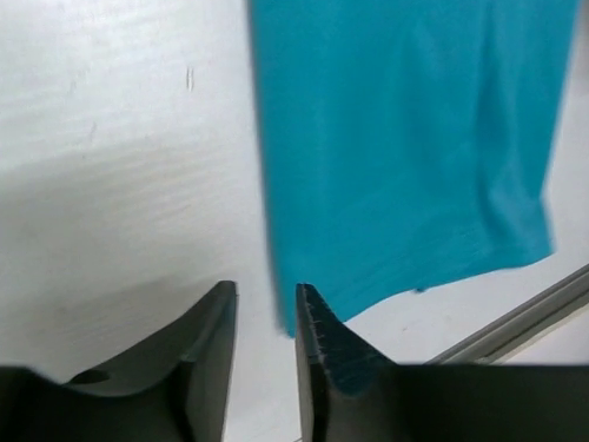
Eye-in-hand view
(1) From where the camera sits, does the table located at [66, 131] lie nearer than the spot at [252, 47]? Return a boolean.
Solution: true
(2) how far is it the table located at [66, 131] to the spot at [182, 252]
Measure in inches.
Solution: roughly 2.5 in
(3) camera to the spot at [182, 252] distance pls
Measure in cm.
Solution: roughly 18.9 cm
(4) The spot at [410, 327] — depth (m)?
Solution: roughly 0.281 m
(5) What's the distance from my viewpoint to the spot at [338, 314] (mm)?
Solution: roughly 243 mm
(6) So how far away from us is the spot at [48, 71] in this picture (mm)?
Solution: roughly 147 mm
